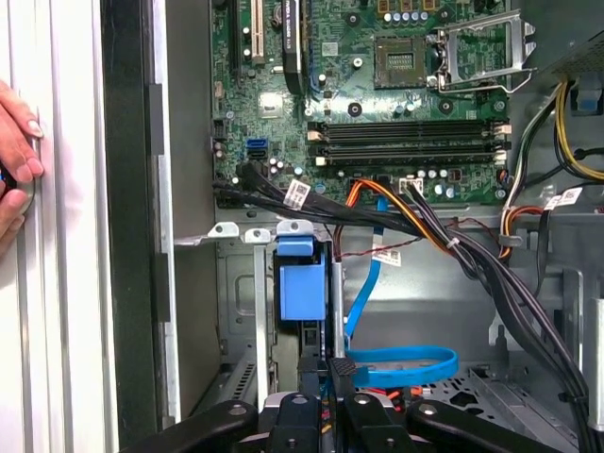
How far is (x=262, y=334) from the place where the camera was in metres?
0.183

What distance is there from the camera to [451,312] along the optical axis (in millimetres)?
332

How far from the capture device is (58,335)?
351 mm

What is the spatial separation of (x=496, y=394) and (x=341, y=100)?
25.7cm

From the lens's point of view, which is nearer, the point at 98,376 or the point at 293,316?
the point at 293,316

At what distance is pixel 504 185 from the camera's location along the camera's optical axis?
0.304m

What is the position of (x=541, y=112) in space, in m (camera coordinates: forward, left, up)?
(0.297, -0.193, 0.095)

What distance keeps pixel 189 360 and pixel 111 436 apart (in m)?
0.195

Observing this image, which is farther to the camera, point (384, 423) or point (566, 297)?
point (566, 297)

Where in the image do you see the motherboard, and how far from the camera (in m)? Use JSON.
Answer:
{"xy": [377, 105], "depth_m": 0.313}

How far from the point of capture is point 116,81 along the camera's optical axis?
16.3 centimetres

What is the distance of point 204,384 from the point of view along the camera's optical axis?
268 millimetres

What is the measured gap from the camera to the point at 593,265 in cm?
21.5

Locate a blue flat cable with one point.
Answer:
(406, 378)

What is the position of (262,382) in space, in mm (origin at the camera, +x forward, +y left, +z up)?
(184, 18, -75)

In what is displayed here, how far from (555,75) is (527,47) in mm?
31

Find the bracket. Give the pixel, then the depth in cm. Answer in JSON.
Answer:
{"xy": [295, 283], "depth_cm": 17.9}

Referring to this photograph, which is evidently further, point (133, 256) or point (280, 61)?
point (280, 61)

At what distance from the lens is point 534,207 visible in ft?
0.916

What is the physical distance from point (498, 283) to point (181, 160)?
0.210m
